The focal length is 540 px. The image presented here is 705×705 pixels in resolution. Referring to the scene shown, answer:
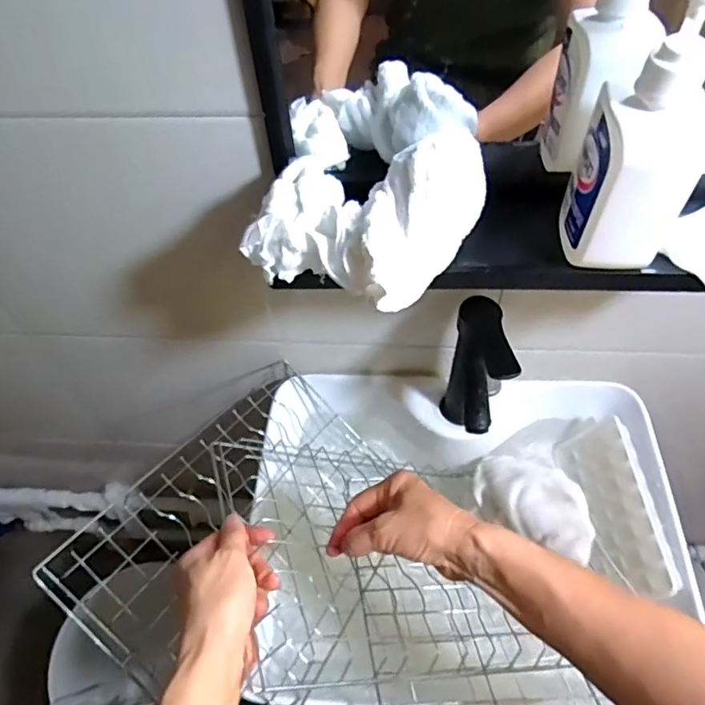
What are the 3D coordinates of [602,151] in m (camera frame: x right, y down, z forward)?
(0.164, -0.131, 0.353)

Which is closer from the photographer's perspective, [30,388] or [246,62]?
[246,62]

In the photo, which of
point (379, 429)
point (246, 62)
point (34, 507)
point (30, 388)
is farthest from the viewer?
point (34, 507)

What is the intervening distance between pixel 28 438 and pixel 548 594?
1082 millimetres

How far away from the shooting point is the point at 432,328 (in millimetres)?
681

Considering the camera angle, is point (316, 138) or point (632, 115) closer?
point (632, 115)

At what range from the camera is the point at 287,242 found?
403 mm

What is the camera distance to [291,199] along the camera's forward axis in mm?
426

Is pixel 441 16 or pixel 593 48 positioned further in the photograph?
pixel 441 16

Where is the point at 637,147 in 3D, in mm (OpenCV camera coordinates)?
(174, -125, 330)

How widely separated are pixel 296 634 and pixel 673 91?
1.904 ft

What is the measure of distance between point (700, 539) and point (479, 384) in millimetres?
919

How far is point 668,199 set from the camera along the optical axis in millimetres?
353

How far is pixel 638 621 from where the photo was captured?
32.9 cm

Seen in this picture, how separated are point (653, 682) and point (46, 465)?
1188 mm

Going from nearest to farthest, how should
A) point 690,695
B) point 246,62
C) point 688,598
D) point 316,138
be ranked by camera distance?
point 690,695 → point 246,62 → point 316,138 → point 688,598

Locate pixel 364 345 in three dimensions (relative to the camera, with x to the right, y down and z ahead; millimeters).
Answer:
(15, -9, 697)

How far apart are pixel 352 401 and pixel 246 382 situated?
159 mm

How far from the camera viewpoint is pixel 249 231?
1.380ft

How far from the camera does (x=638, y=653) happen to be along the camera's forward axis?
32.3 centimetres

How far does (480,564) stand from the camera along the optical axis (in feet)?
1.282

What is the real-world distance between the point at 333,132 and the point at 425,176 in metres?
0.149

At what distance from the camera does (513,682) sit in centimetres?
51.1
